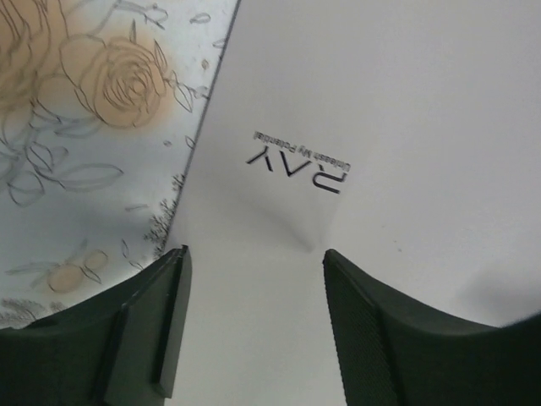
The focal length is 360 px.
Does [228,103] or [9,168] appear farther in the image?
[228,103]

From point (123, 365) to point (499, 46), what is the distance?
0.155m

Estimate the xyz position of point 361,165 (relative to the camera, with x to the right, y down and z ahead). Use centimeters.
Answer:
(3.5, -1.4, 14.2)

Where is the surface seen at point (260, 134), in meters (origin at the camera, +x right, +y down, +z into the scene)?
(-0.004, -0.026, 0.140)

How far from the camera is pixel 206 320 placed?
16.2 cm

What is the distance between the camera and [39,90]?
0.092 meters

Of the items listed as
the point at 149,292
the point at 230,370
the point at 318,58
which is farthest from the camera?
the point at 230,370

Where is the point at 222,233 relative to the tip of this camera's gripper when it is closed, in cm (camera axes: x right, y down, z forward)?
(-1.3, -0.8, 0.1)

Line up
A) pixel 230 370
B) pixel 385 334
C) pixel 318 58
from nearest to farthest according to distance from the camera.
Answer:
pixel 385 334 → pixel 318 58 → pixel 230 370

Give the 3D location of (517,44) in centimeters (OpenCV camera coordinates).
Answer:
(8.8, -5.6, 13.1)

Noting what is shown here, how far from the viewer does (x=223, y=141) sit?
0.459ft

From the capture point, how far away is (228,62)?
0.435 feet

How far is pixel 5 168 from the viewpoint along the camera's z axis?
93mm

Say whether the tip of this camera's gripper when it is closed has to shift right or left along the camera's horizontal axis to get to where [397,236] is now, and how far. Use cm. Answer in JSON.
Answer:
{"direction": "right", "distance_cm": 5.7}

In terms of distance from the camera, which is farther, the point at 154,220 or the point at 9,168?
the point at 154,220

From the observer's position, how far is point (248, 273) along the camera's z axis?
0.154 metres

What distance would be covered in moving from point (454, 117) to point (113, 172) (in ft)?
0.409

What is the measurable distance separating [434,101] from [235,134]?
0.076m

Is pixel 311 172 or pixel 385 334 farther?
pixel 311 172

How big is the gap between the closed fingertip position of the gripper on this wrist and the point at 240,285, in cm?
1.8

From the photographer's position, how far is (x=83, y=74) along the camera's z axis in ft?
0.322

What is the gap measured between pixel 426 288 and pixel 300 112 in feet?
0.291

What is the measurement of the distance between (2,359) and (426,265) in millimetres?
144

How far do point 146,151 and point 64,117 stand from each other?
0.094ft

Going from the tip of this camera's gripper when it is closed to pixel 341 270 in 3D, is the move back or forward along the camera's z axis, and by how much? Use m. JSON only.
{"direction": "back", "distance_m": 0.034}

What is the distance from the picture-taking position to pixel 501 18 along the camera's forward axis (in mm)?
130

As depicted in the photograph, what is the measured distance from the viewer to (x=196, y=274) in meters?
0.155
